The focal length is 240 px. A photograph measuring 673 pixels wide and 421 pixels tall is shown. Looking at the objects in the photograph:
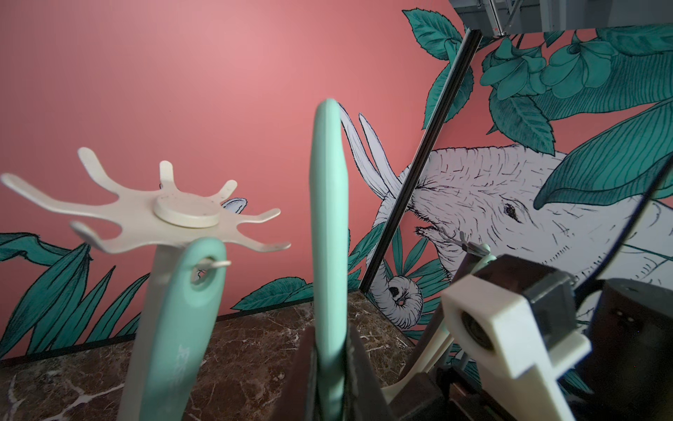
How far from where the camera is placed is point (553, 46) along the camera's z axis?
64.7 cm

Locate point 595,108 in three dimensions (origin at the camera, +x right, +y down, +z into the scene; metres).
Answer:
(0.649, -0.220, 0.577)

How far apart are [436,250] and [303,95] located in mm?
642

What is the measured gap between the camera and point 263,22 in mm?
428

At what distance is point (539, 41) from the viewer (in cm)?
67.1

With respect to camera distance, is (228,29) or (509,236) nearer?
(228,29)

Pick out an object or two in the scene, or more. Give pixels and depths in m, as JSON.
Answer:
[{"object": "cream utensil rack", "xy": [182, 215], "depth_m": 0.098}, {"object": "mint handle", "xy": [328, 218], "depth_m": 0.069}]

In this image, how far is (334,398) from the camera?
0.257ft

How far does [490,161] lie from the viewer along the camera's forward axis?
72.7 centimetres

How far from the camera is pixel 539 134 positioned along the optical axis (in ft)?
2.133

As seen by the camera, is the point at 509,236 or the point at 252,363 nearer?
the point at 252,363

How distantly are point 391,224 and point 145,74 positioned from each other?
818mm

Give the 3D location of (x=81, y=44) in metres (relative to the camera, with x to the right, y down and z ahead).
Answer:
(-0.324, -0.194, 0.305)

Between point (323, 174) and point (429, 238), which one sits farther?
point (429, 238)

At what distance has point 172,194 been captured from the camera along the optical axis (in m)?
0.111

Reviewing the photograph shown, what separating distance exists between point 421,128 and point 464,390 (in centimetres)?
82.0

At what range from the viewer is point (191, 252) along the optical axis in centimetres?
8.1

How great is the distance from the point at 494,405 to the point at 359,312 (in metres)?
0.720
